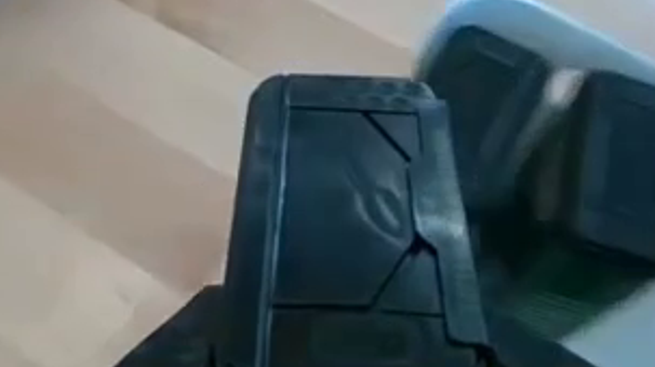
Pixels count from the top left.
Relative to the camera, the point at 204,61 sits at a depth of 299 millimetres.
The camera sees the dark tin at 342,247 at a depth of 84 millimetres.
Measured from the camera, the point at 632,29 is 341 millimetres away.
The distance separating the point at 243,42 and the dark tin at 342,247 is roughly 235 millimetres.
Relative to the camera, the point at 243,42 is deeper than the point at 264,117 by 208 millimetres.
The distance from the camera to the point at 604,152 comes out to 190 millimetres.
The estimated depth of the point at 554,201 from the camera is 185 millimetres.
